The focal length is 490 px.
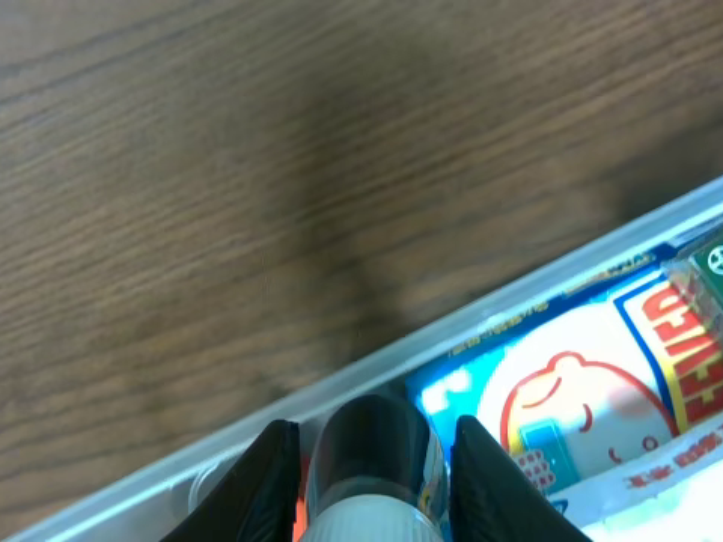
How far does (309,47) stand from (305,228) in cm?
8.1

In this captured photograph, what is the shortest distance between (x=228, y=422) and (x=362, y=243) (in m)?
0.10

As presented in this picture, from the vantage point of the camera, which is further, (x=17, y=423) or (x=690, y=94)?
(x=17, y=423)

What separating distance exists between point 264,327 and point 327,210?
0.06 m

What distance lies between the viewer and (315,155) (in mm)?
214

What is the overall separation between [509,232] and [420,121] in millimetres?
60

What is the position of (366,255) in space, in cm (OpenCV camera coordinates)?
(0.2, -0.7, 21.0)

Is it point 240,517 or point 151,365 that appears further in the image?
point 151,365

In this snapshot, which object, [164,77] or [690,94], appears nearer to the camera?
[690,94]

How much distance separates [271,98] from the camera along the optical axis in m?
0.22

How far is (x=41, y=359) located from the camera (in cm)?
22.8

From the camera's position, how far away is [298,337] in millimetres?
212

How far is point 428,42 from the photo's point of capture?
21.0cm

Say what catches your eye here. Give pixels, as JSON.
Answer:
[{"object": "white ribbed cap", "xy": [372, 521]}]

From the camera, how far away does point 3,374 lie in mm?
231

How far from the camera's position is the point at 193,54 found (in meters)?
0.22

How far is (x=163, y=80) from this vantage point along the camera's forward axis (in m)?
0.23

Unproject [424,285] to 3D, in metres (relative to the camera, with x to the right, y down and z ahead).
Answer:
(0.026, 0.006, 0.206)
